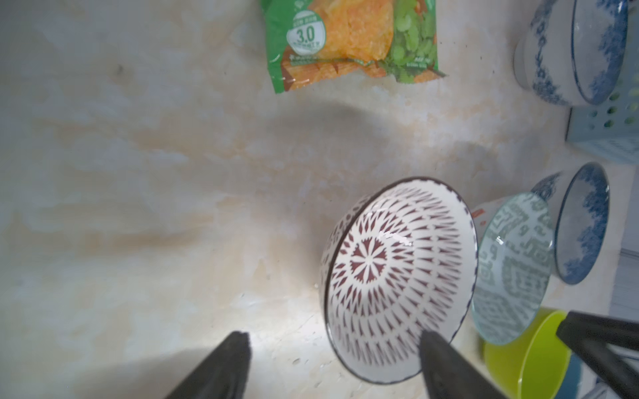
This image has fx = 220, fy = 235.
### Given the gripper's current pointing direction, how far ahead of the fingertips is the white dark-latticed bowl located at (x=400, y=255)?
0.070m

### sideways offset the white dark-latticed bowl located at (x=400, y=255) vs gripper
right: 0.056m

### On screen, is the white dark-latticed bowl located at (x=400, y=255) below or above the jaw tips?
above

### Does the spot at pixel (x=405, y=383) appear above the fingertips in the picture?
no

